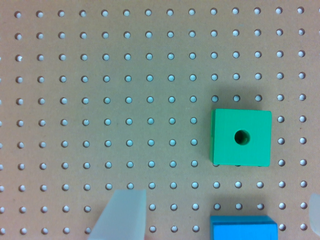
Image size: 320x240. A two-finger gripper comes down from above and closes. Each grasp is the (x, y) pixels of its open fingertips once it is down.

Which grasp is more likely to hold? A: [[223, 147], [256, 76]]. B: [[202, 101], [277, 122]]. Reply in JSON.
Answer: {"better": "B", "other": "finger_hits_object"}

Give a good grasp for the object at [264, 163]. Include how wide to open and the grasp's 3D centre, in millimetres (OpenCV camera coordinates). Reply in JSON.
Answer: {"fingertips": [[201, 134], [273, 138]], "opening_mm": 83, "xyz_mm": [88, 19, 352]}

